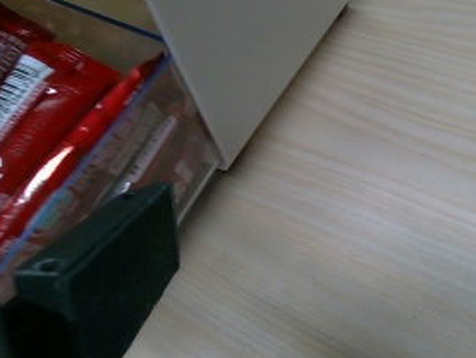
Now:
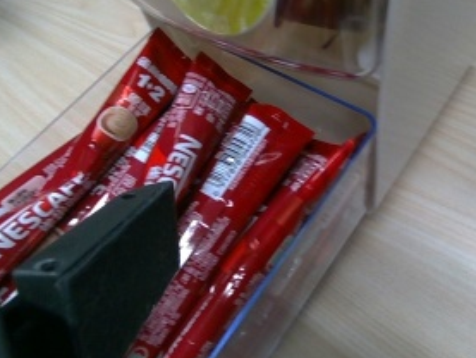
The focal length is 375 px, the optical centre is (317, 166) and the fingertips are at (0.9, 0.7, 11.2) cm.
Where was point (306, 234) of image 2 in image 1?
[95, 188]
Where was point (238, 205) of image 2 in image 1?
[7, 162]
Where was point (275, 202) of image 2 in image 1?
[51, 153]
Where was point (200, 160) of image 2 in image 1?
out of view
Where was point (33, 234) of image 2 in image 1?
out of view
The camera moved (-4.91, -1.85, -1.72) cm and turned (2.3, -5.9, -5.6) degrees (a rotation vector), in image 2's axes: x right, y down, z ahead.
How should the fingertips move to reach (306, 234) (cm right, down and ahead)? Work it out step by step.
Match in image 1: (95, 188)
Lens distortion: small
With the camera's turn undone = (95, 188) rotated by (-2.3, 5.9, 5.6) degrees = (142, 183)
Parallax in x = 142 - 306 = -164 px
Pixels from centre = 142 - 317 = -175 px
Depth = (focal length × move right - pixels from centre × move ahead) / parallax = (375 × (-4.91) - (-175) × (-1.72)) / (-164) = (-1841.25 - 301) / (-164) = -2142.25 / (-164) = 13.1 cm
Right of the camera = (x - centre x) × depth / focal length = (306 - 317) × 13.1 / 375 = -0.4 cm
Down from the camera = (y - centre y) × depth / focal length = (234 - 166) × 13.1 / 375 = 2.4 cm
Offset = (right, down, depth) - fingertips = (-0.4, 2.4, 13.1) - (0.9, 0.7, 11.2) = (-1.3, 1.7, 1.9) cm
Between the fingers? no
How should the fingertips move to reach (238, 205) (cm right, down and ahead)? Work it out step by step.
Match in image 1: (7, 162)
Lens distortion: small
With the camera's turn undone = (7, 162) rotated by (-2.3, 5.9, 5.6) degrees = (68, 151)
Parallax in x = 68 - 238 = -170 px
Pixels from centre = 68 - 317 = -249 px
Depth = (focal length × move right - pixels from centre × move ahead) / parallax = (375 × (-4.91) - (-249) × (-1.72)) / (-170) = (-1841.25 - 428.28) / (-170) = -2269.53 / (-170) = 13.4 cm
Right of the camera = (x - centre x) × depth / focal length = (238 - 317) × 13.4 / 375 = -2.8 cm
Down from the camera = (y - centre y) × depth / focal length = (205 - 166) × 13.4 / 375 = 1.4 cm
Offset = (right, down, depth) - fingertips = (-2.8, 1.4, 13.4) - (0.9, 0.7, 11.2) = (-3.7, 0.7, 2.2) cm
Between the fingers? no
